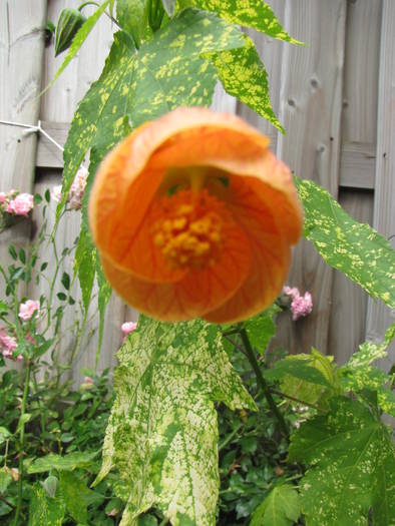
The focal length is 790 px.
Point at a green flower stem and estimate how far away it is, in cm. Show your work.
Location: (263, 382)
Edges: (240, 330), (287, 439)
Size in pixels = sqrt((287 - 240)^2 + (439 - 330)^2) = 119 px
True size ≈ 5.2 cm
Distance from the camera = focal length * true size / size in pixels = 790 * 5.2 / 119 = 34.5 cm
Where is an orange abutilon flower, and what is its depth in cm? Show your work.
Location: (195, 218)
Edges: (153, 122), (240, 319)
Size in pixels = sqrt((240 - 153)^2 + (319 - 122)^2) = 215 px
True size ≈ 6.2 cm
Distance from the camera = focal length * true size / size in pixels = 790 * 6.2 / 215 = 22.8 cm
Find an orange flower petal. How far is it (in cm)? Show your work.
Location: (189, 287)
Edges: (124, 300), (249, 266)
Size in pixels = sqrt((249 - 124)^2 + (300 - 266)^2) = 130 px
True size ≈ 3.8 cm
Distance from the camera = focal length * true size / size in pixels = 790 * 3.8 / 130 = 23.1 cm
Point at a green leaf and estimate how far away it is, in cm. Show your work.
Location: (170, 420)
Edges: (164, 514), (178, 324)
Size in pixels = sqrt((178 - 164)^2 + (514 - 324)^2) = 191 px
True size ≈ 6.5 cm
Distance from the camera = focal length * true size / size in pixels = 790 * 6.5 / 191 = 26.9 cm
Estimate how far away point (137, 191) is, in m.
0.230
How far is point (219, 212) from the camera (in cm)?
23.1
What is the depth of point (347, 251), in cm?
30.8
